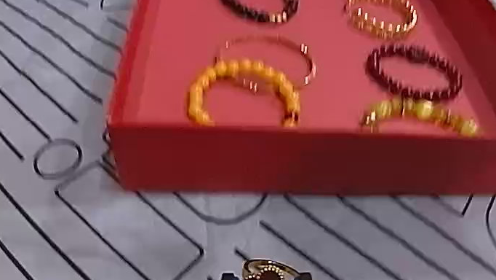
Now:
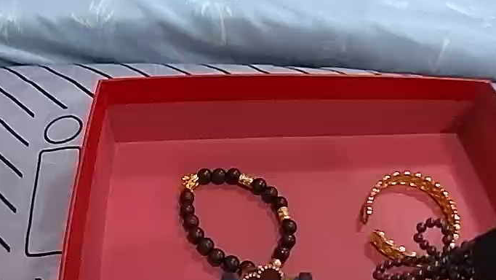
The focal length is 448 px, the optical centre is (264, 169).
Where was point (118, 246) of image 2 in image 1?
[172, 3]
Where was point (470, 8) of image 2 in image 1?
out of view
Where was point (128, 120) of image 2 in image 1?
out of view
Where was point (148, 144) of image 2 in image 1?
out of view
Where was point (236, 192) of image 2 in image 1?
out of view
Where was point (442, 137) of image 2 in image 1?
out of view
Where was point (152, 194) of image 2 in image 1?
out of view
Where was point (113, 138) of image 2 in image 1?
out of view
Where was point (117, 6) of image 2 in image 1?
out of view
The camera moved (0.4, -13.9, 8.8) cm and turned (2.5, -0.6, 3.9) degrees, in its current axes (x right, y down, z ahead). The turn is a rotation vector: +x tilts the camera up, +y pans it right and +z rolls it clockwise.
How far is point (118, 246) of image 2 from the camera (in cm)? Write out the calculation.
In image 1: (172, 3)
Lens distortion: too large to triangulate
Depth by eye ≈ 21.8 cm
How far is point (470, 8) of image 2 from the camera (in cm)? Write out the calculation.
In image 1: out of view, so can't triangulate
Depth by eye ≈ 35.6 cm
